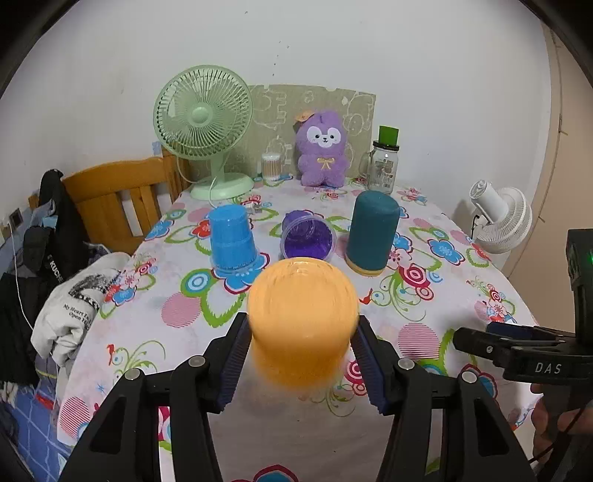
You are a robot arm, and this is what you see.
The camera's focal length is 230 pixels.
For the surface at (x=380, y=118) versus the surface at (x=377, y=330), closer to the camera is the surface at (x=377, y=330).
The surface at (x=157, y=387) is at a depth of 2.5in.
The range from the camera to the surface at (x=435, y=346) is 8.6in.
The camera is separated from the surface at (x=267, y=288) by 4.8in.
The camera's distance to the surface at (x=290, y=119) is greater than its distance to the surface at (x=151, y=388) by 20.0in.
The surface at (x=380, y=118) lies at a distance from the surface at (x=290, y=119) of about 10.9in.
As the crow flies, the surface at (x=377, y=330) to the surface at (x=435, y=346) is 3.0in.
